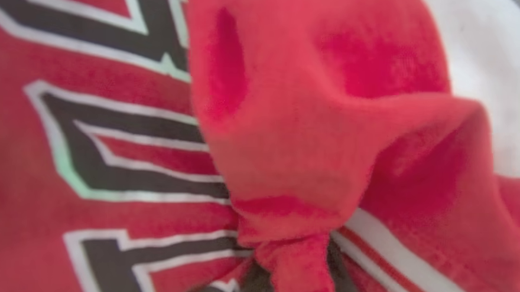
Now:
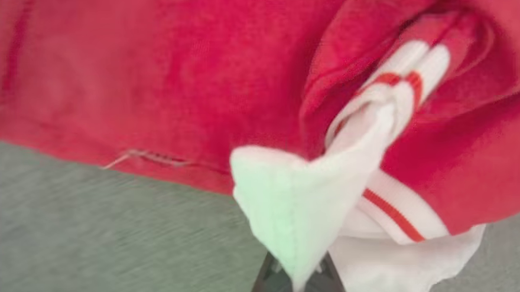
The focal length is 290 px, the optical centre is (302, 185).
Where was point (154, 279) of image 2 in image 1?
out of view
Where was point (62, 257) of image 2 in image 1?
out of view
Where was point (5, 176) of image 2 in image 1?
out of view
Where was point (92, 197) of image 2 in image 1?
out of view
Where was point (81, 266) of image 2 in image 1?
out of view
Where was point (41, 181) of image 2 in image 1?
out of view
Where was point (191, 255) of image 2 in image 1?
out of view
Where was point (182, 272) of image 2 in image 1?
out of view
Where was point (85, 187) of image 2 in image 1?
out of view
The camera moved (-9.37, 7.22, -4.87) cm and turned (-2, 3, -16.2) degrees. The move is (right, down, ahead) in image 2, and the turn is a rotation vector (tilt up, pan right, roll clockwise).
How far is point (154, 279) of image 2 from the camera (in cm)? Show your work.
In image 1: out of view, so can't triangulate
Depth by eye ~ 13.0 cm
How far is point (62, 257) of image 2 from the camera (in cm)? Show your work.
In image 1: out of view, so can't triangulate
Depth by eye ~ 12.4 cm
